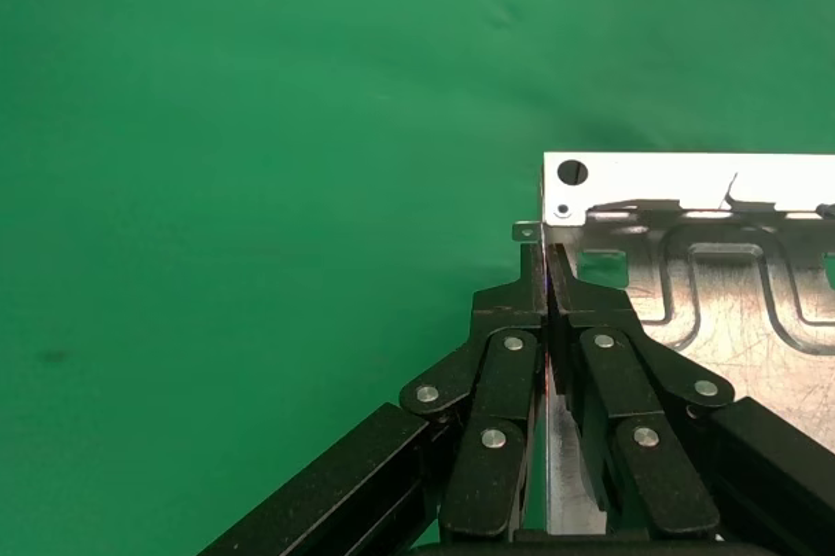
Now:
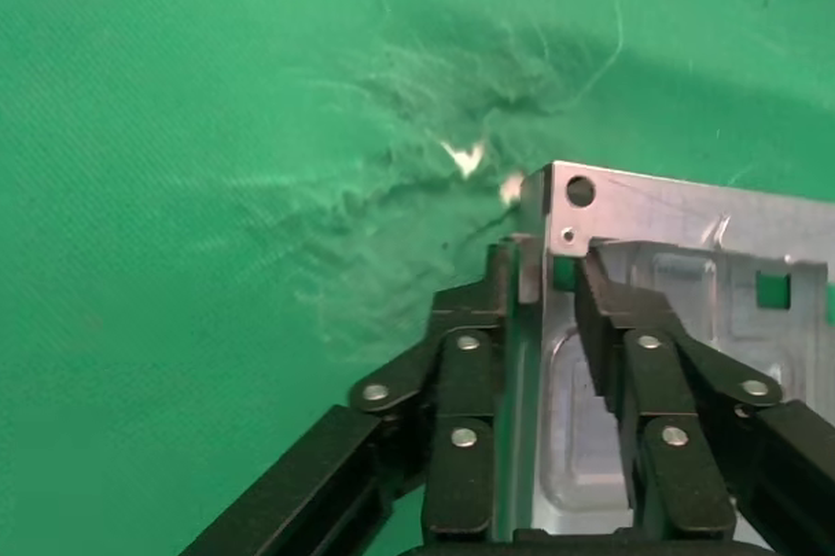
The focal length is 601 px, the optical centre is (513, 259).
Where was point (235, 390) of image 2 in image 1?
hidden
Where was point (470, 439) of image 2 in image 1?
on the gripper
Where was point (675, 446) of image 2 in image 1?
on the gripper
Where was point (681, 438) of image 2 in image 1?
on the gripper
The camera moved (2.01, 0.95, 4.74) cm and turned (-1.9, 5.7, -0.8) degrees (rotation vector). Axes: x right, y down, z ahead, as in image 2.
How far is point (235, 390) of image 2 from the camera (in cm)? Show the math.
Same point in image 1: hidden, so can't triangulate
Estimated depth ~ 15.0 cm
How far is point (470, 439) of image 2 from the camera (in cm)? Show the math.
Same point in image 1: it moves with the camera, so can't triangulate
Estimated depth ~ 8.5 cm
